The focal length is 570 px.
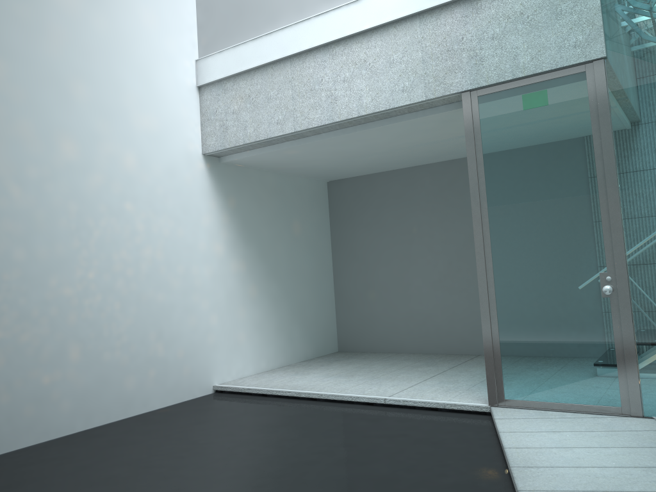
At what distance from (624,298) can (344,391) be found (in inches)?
83.1

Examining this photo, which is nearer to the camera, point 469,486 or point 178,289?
point 469,486

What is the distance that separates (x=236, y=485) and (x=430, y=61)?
9.45 ft

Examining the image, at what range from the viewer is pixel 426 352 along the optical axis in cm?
598

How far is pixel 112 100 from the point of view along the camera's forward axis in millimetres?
4374

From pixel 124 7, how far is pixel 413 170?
3224 mm

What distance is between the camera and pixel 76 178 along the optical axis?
406 cm

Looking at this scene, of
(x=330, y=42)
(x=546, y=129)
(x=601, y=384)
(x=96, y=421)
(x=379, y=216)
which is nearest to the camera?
(x=601, y=384)

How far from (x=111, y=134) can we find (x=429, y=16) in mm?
2505

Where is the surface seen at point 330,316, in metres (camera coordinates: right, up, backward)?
(0.03, -1.04, -6.54)

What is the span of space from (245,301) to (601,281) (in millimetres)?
3188

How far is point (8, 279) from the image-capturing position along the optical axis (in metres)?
3.59

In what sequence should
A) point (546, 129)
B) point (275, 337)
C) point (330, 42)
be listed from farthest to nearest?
point (275, 337) > point (330, 42) > point (546, 129)

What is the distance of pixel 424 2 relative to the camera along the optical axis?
3.90 metres

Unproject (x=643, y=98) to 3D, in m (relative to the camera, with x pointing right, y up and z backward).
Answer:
(1.77, 0.72, -3.19)

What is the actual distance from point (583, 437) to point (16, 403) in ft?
10.9

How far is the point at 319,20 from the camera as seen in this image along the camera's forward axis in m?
4.40

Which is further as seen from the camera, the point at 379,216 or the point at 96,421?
the point at 379,216

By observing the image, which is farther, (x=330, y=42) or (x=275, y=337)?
(x=275, y=337)

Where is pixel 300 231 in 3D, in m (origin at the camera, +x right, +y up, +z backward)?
(-0.30, -0.06, -6.23)

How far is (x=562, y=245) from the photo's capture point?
3.41m

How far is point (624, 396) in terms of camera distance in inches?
126

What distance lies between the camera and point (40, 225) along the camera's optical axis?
3801 millimetres
